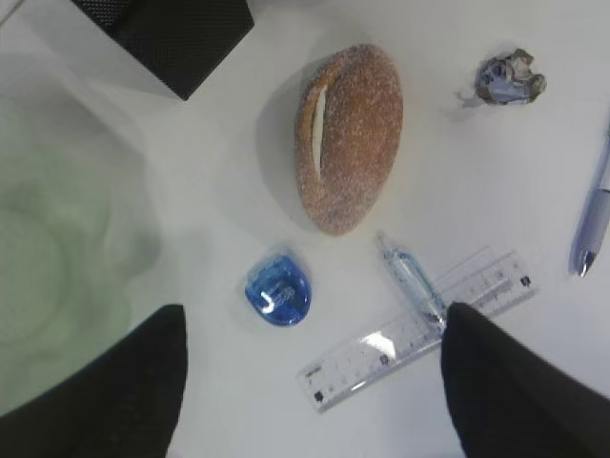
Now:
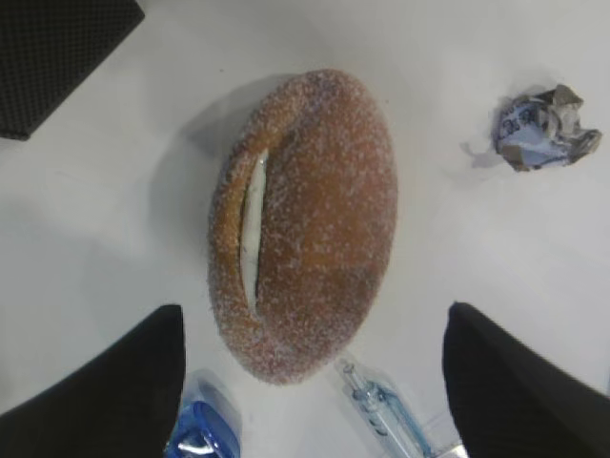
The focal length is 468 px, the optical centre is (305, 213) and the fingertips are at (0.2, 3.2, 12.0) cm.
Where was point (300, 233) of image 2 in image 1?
[344, 125]
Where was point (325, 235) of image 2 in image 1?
[358, 125]
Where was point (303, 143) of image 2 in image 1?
[346, 79]
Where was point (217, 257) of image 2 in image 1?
[299, 142]
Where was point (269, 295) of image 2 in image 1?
[327, 162]
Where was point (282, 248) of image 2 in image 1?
[334, 134]
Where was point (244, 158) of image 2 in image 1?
[314, 89]
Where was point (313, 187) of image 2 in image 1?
[351, 100]
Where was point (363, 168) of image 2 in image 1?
[379, 89]
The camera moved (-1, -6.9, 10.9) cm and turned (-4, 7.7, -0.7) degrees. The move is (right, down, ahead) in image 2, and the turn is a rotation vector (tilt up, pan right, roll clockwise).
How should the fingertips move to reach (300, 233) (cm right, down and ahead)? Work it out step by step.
In image 1: (344, 125)
Lens distortion: small
Corrected for the turn = (344, 125) rotated by (4, -7.7, 0.7) degrees = (282, 91)
Parallax in y = 91 - 233 = -142 px
Pixels from centre = 91 - 213 = -122 px
Depth = (focal length * move down - pixels from centre * move ahead) / parallax = (468 * (-6.9) - (-122) * 10.9) / (-142) = (-3229.2 - (-1329.8)) / (-142) = -1899.4 / (-142) = 13.4 cm
Right of the camera = (x - centre x) * depth / focal length = (300 - 305) * 13.4 / 468 = -0.1 cm
Down from the camera = (y - centre y) * depth / focal length = (233 - 213) * 13.4 / 468 = 0.6 cm
Offset = (right, down, depth) - fingertips = (-0.1, 0.6, 13.4) - (0.2, 3.2, 12.0) = (-0.3, -2.6, 1.4) cm
Between the fingers? no
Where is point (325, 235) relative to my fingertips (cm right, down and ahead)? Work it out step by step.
In image 1: (358, 125)
Lens distortion: small
Corrected for the turn = (358, 125) rotated by (4, -7.7, 0.7) degrees = (296, 92)
Parallax in y = 92 - 235 = -143 px
Pixels from centre = 92 - 213 = -121 px
Depth = (focal length * move down - pixels from centre * move ahead) / parallax = (468 * (-6.9) - (-121) * 10.9) / (-143) = (-3229.2 - (-1318.9)) / (-143) = -1910.3 / (-143) = 13.4 cm
Right of the camera = (x - centre x) * depth / focal length = (325 - 305) * 13.4 / 468 = 0.6 cm
Down from the camera = (y - centre y) * depth / focal length = (235 - 213) * 13.4 / 468 = 0.6 cm
Offset = (right, down, depth) - fingertips = (0.6, 0.6, 13.4) - (0.2, 3.2, 12.0) = (0.4, -2.6, 1.4) cm
Between the fingers? no
